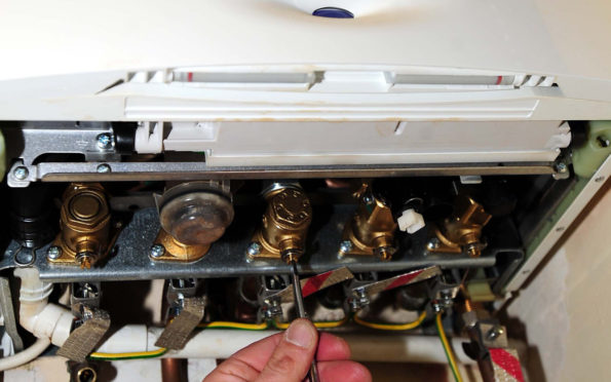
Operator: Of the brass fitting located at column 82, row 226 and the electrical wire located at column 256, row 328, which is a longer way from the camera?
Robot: It's the electrical wire.
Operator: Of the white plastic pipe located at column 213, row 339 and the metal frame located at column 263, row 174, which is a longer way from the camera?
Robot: It's the white plastic pipe.
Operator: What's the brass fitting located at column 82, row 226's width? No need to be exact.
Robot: Probably around 4 cm.
